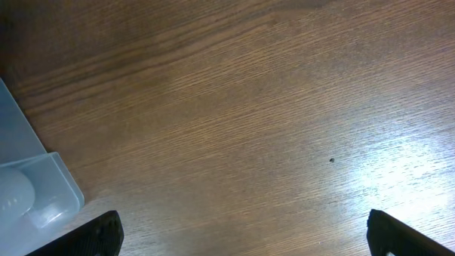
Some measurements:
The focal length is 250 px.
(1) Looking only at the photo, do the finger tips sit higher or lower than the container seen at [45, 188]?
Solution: The finger tips are lower in the photo.
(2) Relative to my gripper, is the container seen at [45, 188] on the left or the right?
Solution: I'm going with left.
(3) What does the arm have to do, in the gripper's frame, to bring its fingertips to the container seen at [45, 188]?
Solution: Go 8.8 inches to the left, 3.9 inches down and 6.1 inches forward.
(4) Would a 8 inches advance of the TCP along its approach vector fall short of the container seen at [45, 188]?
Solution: no
